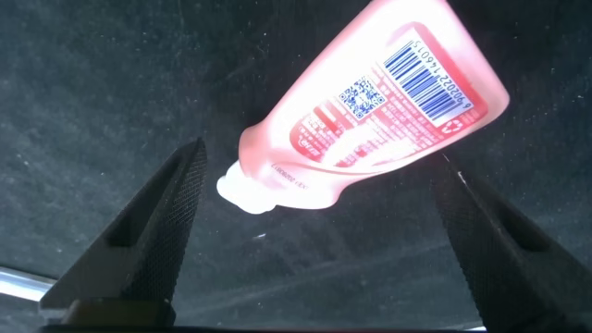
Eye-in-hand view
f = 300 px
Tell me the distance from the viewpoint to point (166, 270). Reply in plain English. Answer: The distance from the camera to point (166, 270) is 3.5 in.
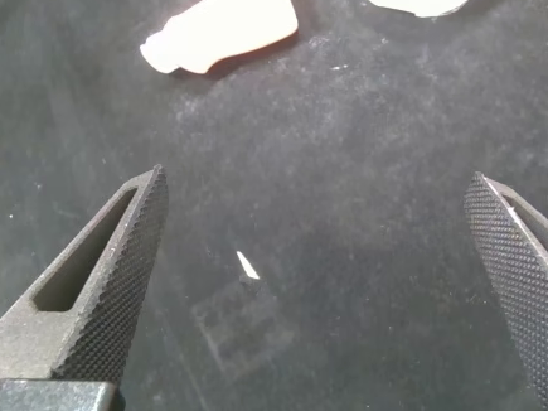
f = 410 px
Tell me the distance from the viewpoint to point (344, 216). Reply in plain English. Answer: The distance from the camera to point (344, 216) is 9.6 in.
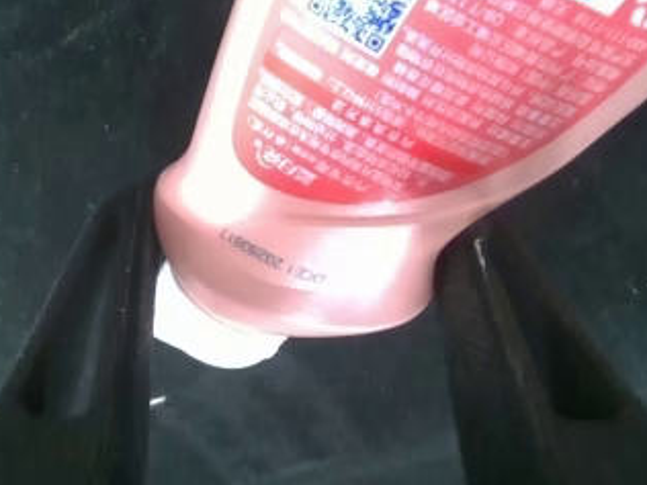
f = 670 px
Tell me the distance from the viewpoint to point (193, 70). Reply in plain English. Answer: The distance from the camera to point (193, 70) is 4.2 in.
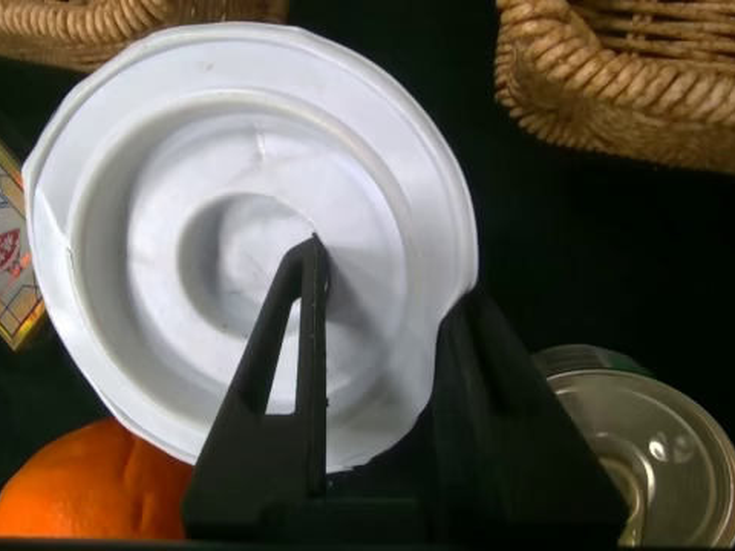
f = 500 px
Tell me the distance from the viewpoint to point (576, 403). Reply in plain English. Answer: The distance from the camera to point (576, 403) is 5.4 in.
